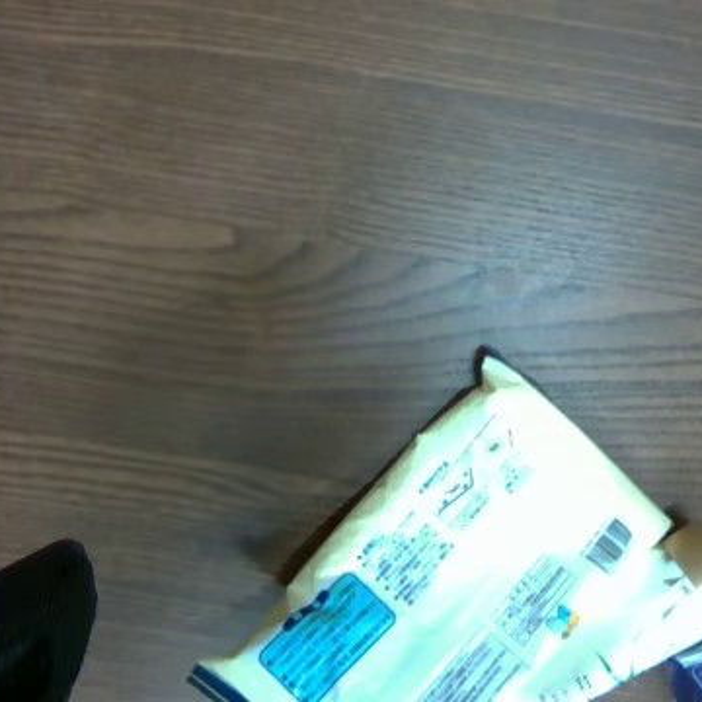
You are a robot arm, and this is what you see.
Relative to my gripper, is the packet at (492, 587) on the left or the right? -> right
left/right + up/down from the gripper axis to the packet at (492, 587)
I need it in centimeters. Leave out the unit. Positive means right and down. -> (3.9, 16.6)
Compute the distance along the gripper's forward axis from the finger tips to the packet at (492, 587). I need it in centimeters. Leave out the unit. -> 15.5
